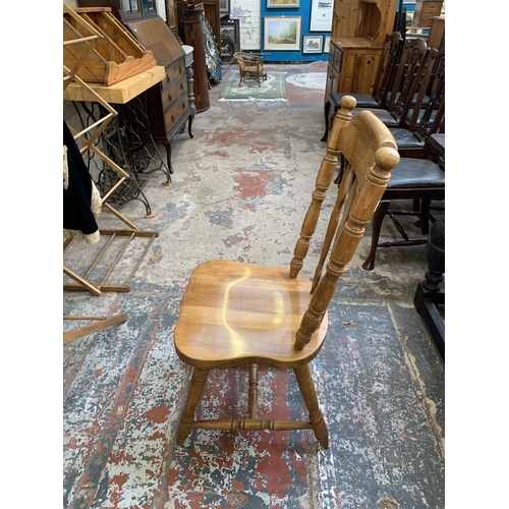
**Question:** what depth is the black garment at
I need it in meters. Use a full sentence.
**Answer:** From the lens, the black garment is about 1.59 metres away.

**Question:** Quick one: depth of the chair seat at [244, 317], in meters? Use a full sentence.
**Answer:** In this image, the depth of the chair seat at [244, 317] is roughly 1.38 metres.

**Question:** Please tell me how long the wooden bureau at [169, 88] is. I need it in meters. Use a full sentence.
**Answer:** Taking its longest dimension, the wooden bureau at [169, 88] measures about 0.90 metres.

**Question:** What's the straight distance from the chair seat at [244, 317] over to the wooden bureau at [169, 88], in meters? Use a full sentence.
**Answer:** From the chair seat at [244, 317] to the wooden bureau at [169, 88] it is 1.98 metres.

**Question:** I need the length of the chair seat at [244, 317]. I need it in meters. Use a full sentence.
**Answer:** The overall length of the chair seat at [244, 317] works out to 0.40 metres.

